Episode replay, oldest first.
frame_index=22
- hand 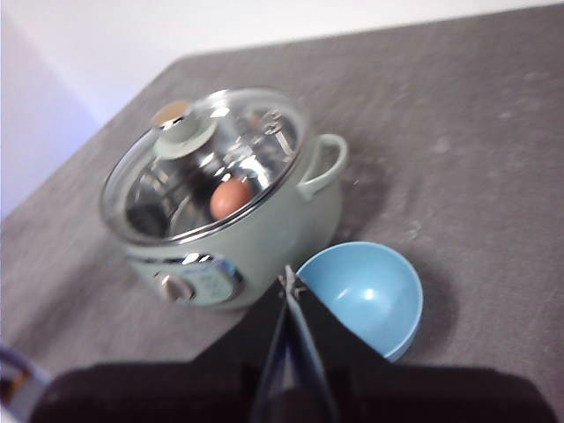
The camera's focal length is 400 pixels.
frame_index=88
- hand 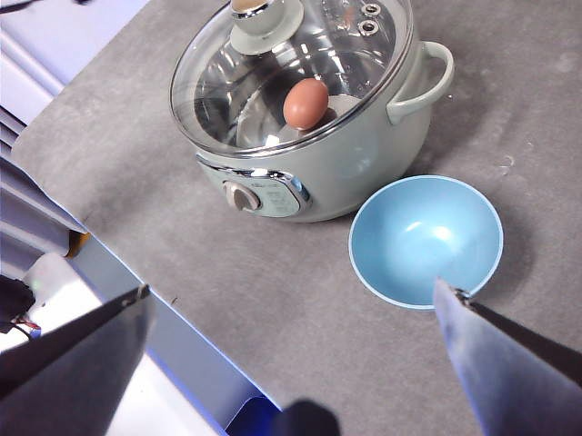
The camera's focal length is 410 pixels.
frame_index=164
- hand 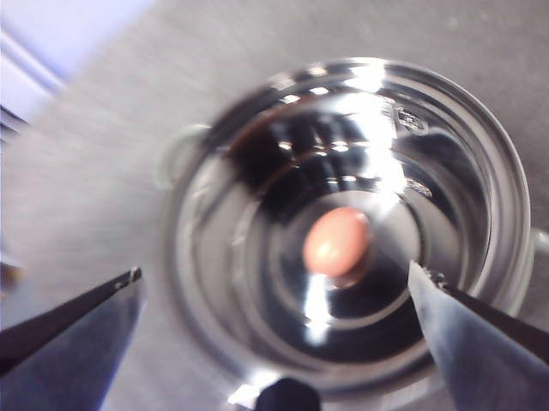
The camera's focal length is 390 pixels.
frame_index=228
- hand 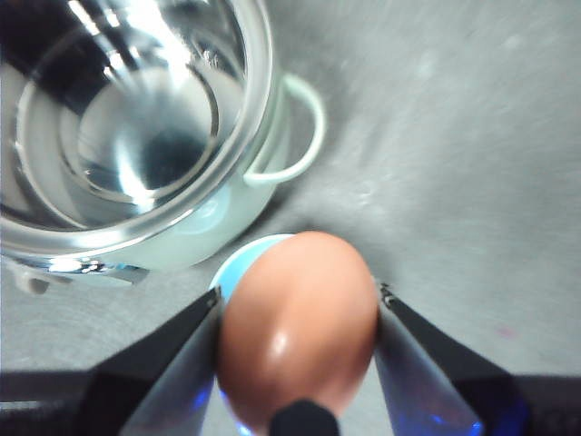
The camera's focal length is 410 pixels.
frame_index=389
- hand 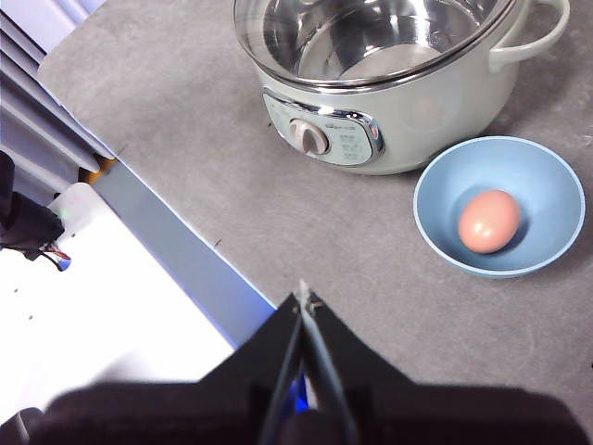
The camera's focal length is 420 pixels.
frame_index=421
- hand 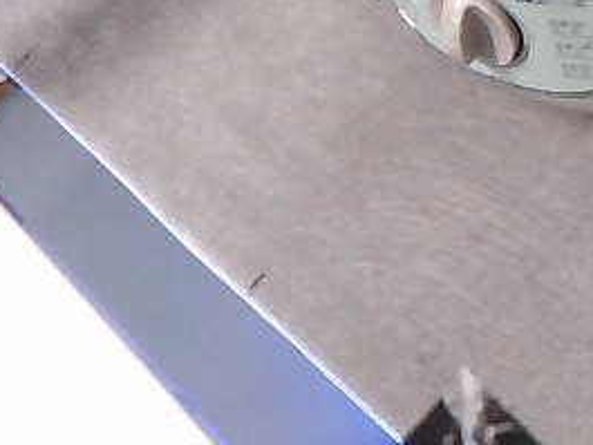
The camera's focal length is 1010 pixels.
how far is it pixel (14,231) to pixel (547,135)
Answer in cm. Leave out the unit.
28.2

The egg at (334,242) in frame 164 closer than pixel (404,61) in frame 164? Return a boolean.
True

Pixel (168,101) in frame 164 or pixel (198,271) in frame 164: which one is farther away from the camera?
pixel (168,101) in frame 164

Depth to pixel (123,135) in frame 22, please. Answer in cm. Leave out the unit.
86.1

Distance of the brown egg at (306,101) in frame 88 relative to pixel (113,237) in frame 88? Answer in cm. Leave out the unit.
32.0

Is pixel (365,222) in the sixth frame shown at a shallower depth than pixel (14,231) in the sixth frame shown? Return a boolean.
True

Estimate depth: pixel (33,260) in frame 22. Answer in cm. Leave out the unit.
65.4

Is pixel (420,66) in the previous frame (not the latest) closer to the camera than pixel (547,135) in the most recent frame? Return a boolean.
True

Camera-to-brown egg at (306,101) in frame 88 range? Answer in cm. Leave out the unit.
41.6

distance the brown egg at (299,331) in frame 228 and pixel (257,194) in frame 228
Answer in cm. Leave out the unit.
19.4

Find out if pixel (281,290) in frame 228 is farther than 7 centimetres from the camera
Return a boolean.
True

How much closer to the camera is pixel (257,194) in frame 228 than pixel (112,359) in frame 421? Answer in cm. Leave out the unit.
19.4

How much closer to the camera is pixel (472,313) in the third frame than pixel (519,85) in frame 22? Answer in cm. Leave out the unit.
42.6

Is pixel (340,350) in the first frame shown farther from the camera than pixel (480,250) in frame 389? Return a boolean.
False

